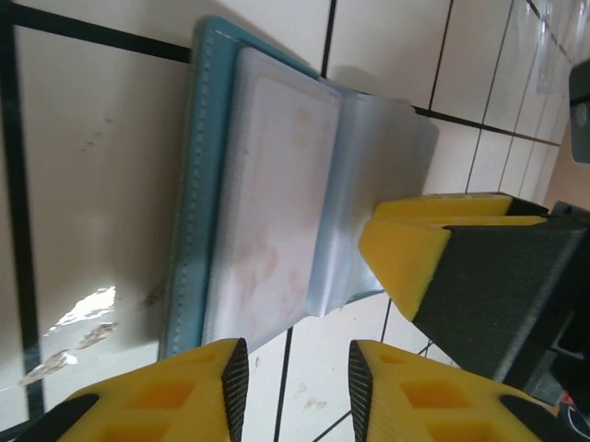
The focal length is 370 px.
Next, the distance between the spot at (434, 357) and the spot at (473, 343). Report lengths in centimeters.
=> 27.3
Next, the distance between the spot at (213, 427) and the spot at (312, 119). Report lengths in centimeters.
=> 9.5
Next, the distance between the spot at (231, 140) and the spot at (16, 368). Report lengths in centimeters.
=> 7.9
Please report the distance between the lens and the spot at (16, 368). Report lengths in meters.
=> 0.090
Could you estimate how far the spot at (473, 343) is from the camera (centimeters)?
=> 12.2
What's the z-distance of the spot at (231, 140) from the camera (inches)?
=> 3.9
